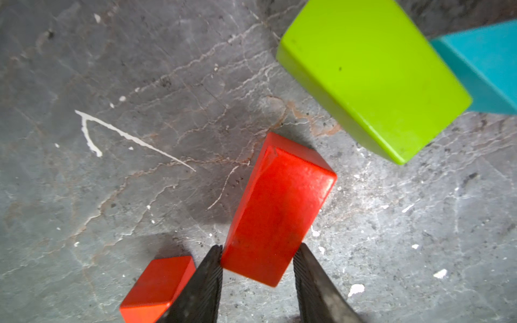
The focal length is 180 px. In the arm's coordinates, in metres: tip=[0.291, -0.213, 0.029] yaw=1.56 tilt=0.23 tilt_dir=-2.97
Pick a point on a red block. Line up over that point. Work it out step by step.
Red block: pixel (280, 209)
Going straight down, the gripper lands at: (259, 234)
Gap right in the image ≈ 0.010 m
Gap up in the image ≈ 0.034 m
Image right, in the arm's axes = (cos(yaw), sin(yaw)) = (cos(1.56), sin(1.56)) = (0.011, 1.000)
Image up, in the arm's axes = (-sin(yaw), cos(yaw)) = (-1.000, 0.011)
Move = gap right × image right + gap up × image up = 0.010 × (0.011, 1.000) + 0.034 × (-1.000, 0.011) = (-0.034, 0.010) m
New position = tip + move = (0.291, -0.213) + (-0.034, 0.010) = (0.257, -0.203) m
Distance to move = √((-0.034)² + 0.010²) = 0.035 m
Lined up before moving (within 0.02 m)? 0.035 ≥ 0.02, so no
